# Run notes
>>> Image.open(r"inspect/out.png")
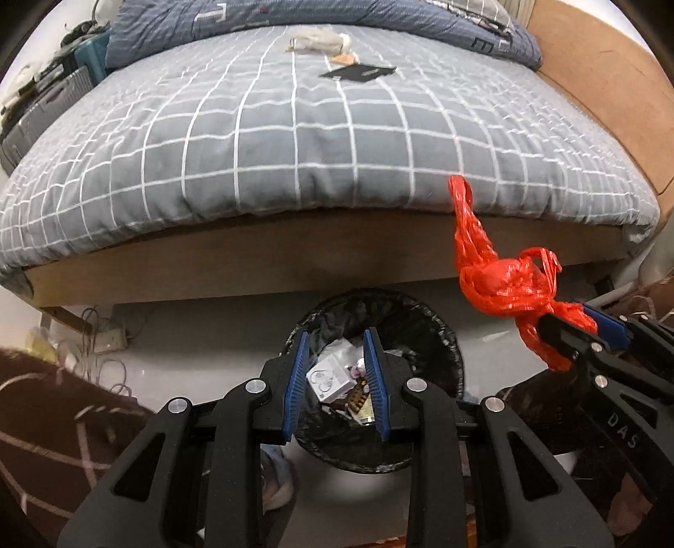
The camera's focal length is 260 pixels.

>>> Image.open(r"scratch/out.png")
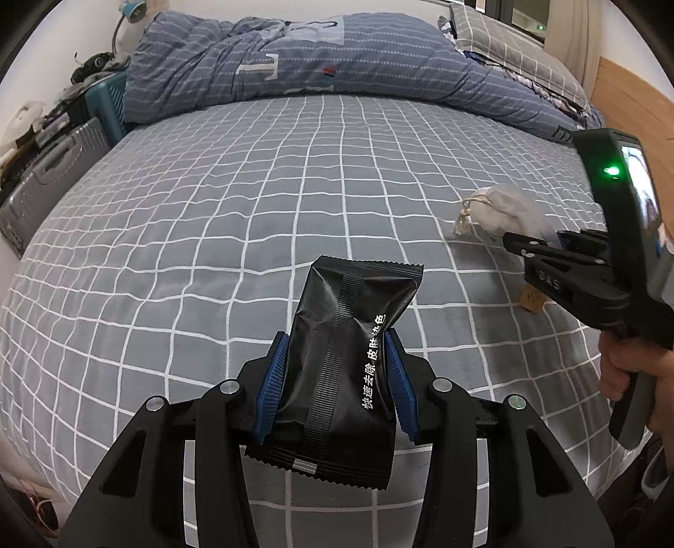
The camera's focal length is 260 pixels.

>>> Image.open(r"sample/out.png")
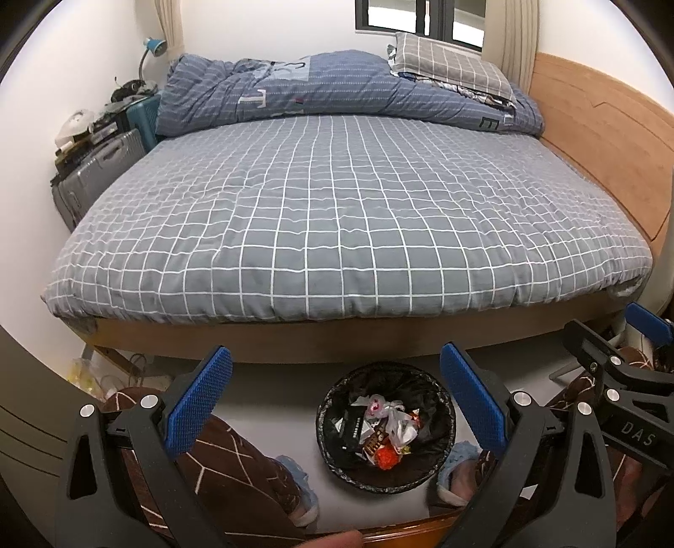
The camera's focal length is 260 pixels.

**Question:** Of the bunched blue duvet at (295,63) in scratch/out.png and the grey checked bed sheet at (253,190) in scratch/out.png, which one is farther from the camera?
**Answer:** bunched blue duvet

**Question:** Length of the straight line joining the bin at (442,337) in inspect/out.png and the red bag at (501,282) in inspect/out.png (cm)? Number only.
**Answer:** 27.1

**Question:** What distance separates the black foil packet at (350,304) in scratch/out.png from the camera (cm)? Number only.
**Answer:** 12.9

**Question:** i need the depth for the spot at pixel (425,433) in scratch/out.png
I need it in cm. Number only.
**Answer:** 5.9

